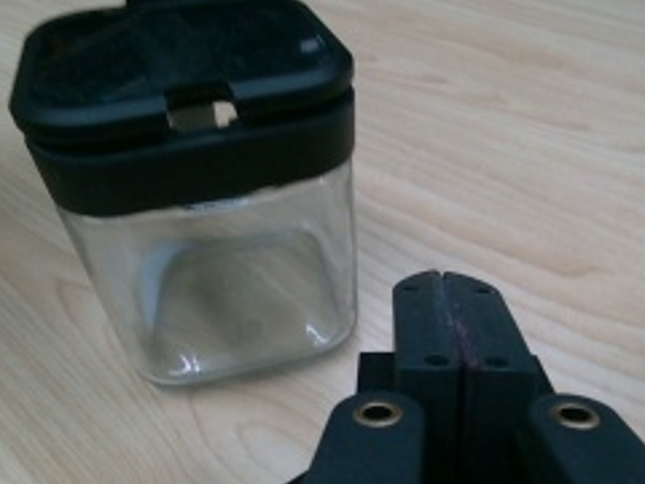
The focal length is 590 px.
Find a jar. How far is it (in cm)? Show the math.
Pixel: (197, 181)
Edge pixels: (48, 184), (351, 179)
Apparent size = √((351 − 48)² + (184 − 179)²) = 303 px
True size ≈ 6.6 cm
Distance from the camera = focal length × true size / apparent size = 590 × 6.6 / 303 = 12.9 cm
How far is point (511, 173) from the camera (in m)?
0.262
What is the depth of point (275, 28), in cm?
13.8
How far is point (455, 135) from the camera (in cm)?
28.4
